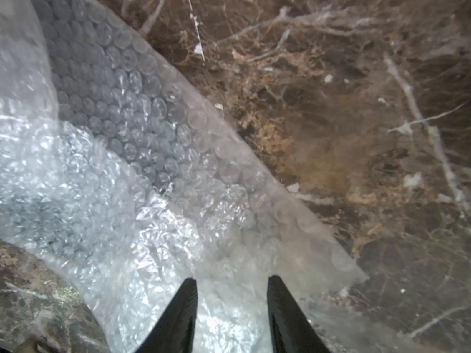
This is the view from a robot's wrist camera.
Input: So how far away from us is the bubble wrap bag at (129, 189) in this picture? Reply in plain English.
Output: Close to 0.126 meters.
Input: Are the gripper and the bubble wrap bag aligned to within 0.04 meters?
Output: No.
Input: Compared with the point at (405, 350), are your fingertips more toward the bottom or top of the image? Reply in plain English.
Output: The fingertips are closer to the top edge than the point at (405, 350).
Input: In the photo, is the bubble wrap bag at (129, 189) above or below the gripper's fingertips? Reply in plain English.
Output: The bubble wrap bag at (129, 189) appears above the gripper's fingertips in the photo.
